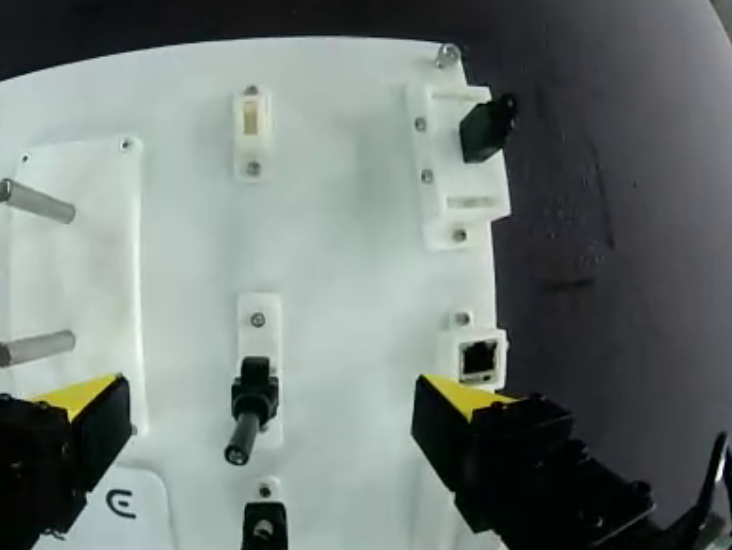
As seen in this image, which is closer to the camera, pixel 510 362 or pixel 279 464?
pixel 279 464

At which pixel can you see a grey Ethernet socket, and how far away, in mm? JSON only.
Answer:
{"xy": [478, 356], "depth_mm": 138}

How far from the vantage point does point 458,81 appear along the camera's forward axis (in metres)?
0.16

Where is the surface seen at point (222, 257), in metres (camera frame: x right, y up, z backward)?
(-0.051, 0.006, -0.137)

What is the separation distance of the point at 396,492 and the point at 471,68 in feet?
0.63

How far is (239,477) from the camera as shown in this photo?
137 mm

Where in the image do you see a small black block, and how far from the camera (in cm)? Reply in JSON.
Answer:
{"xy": [480, 127], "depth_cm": 11.5}

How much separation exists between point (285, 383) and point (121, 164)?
0.340ft

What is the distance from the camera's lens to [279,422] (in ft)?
0.46

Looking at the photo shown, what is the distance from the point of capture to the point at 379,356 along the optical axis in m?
0.15

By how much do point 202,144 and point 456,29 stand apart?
135 mm

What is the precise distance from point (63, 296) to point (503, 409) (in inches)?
5.93

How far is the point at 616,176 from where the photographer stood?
185 millimetres

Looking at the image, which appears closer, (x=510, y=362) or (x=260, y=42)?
(x=260, y=42)

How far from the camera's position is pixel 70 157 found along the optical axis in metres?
0.12

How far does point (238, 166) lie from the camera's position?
0.14 meters

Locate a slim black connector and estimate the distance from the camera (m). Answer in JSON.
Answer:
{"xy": [253, 411], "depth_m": 0.098}

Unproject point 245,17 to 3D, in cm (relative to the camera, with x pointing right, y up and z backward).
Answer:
(-5.0, 11.7, -14.8)

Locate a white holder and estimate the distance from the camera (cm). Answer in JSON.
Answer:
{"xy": [254, 321], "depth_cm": 13.7}

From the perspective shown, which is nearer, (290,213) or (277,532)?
(277,532)

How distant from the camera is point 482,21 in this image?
17.2cm
